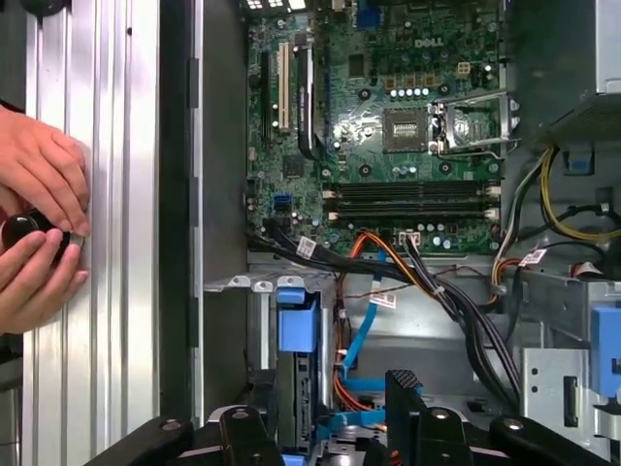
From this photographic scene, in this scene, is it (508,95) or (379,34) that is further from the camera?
(379,34)

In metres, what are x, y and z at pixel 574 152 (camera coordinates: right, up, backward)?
(0.246, 0.079, -0.352)

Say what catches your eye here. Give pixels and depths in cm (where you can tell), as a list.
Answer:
- disk (298, 325): 24.5 cm
- light blue flat cable (359, 340)

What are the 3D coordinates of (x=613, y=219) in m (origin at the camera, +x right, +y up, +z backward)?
(0.278, 0.017, -0.346)

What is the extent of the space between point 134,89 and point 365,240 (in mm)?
323

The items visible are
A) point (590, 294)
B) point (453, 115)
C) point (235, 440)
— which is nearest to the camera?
point (235, 440)

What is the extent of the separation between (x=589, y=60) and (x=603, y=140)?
0.122 meters

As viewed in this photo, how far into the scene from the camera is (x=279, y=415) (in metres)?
0.250

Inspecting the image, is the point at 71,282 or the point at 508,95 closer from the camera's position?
the point at 508,95

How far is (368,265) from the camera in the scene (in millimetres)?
321

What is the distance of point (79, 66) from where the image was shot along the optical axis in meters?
0.456

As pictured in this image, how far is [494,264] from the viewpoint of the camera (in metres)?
0.345

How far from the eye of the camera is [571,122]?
10.39 inches

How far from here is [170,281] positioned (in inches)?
9.51

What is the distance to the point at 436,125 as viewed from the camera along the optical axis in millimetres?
365

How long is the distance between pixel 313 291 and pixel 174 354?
3.80 inches

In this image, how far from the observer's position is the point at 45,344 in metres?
0.459

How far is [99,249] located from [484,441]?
17.90 inches
